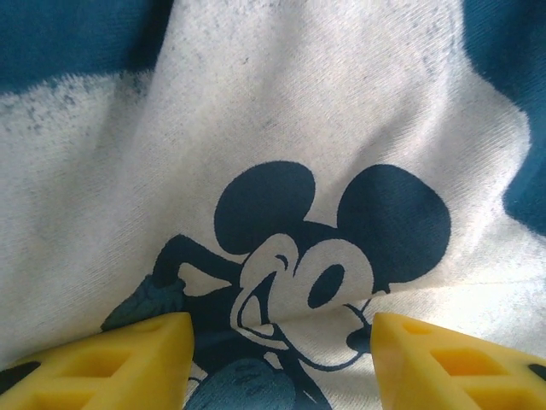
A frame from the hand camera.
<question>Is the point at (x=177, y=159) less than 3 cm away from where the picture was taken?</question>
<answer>no</answer>
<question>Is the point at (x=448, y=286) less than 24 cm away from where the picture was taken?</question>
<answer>yes</answer>
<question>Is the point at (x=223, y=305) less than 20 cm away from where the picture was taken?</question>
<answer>yes</answer>
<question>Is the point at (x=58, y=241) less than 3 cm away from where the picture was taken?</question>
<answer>no</answer>
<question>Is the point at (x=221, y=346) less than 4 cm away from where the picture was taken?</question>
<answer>no</answer>
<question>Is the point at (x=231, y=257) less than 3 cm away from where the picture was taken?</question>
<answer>no</answer>
